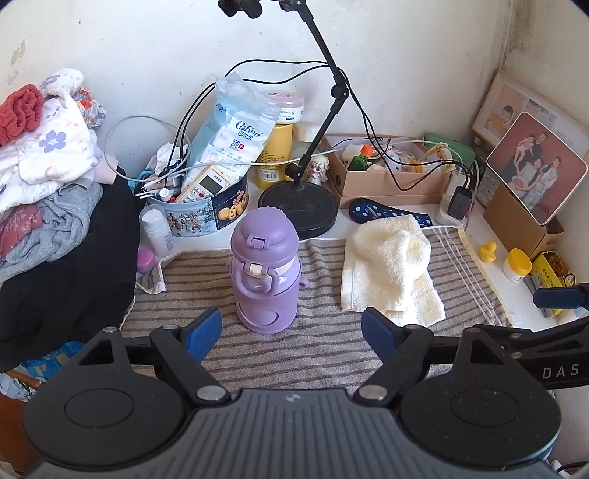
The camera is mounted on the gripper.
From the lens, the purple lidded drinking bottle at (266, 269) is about 27.8 centimetres away.
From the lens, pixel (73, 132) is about 33.3 centimetres away.
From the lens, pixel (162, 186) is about 46.3 centimetres away.
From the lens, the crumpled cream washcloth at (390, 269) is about 40.3 centimetres away.
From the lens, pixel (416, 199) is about 61.0 centimetres away.
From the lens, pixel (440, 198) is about 62.3 centimetres away.
